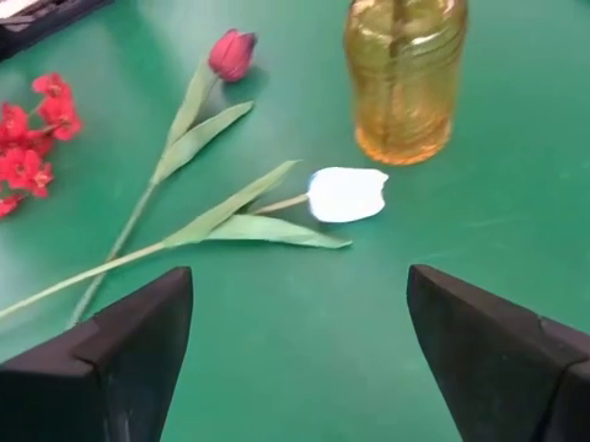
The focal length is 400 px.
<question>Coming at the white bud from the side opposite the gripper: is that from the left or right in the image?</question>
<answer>right</answer>
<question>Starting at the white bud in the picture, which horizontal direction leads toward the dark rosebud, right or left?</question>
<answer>left</answer>
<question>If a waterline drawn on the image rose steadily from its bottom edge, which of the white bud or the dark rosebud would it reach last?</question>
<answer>the dark rosebud</answer>
